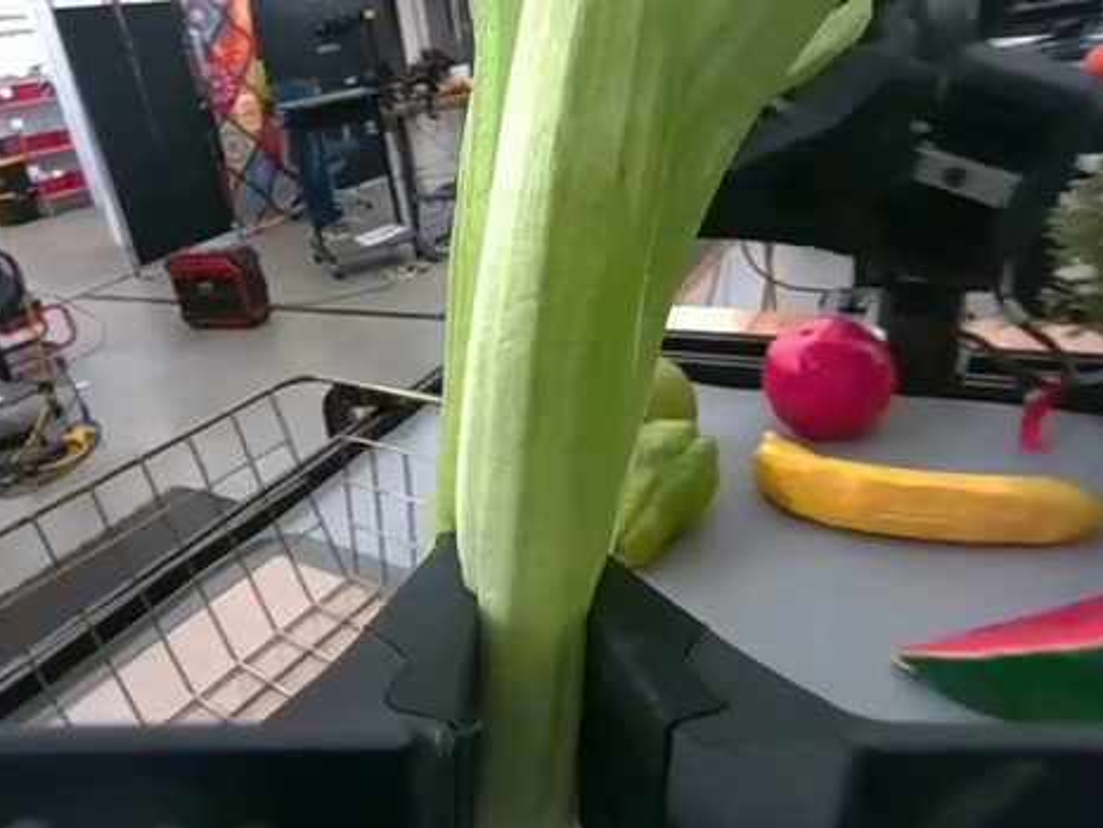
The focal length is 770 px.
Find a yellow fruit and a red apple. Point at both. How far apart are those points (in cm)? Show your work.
Yellow fruit: at (853, 495), depth ≈ 41.8 cm
Red apple: at (827, 367), depth ≈ 49.5 cm
Gap across the image ≈ 8.0 cm
Depth gap = 49.5 − 41.8 = 7.7 cm
Straight-line distance = √(gap across the image² + depth gap²) = √(8.0² + 7.7²) = 11.1 cm
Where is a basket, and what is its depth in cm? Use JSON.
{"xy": [223, 566], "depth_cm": 50.4}
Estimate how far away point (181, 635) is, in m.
0.450
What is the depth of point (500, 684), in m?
0.080
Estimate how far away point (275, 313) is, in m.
3.928
